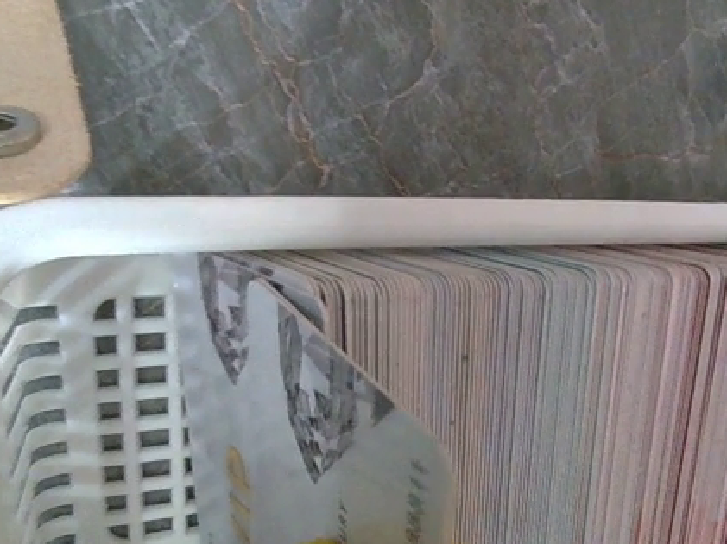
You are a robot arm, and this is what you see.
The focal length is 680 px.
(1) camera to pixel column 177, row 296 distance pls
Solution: 13.6 cm.
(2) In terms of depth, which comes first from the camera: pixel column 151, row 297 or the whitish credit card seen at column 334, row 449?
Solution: The whitish credit card seen at column 334, row 449.
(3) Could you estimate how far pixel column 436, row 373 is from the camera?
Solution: 10.6 cm.
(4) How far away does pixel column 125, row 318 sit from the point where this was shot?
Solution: 13.8 cm.
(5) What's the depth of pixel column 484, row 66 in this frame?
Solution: 16.0 cm.
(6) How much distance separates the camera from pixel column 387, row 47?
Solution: 15.0 cm.
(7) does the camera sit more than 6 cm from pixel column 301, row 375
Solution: Yes.
